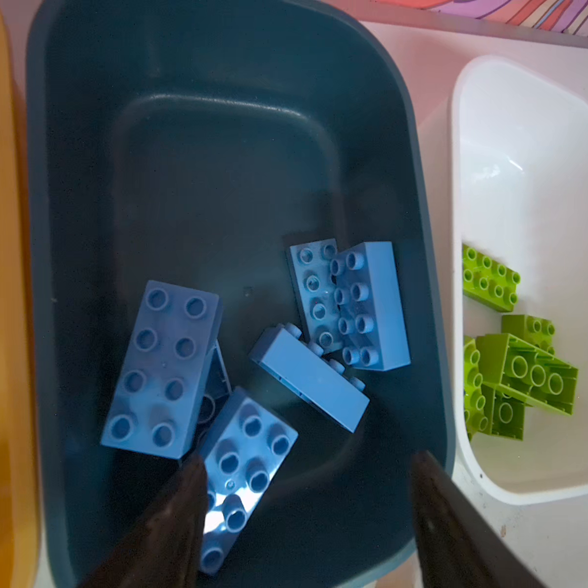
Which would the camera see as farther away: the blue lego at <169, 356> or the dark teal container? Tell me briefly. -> That would be the dark teal container.
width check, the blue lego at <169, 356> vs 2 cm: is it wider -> yes
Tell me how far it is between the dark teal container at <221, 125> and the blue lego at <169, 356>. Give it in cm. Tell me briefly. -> That's roughly 13 cm.
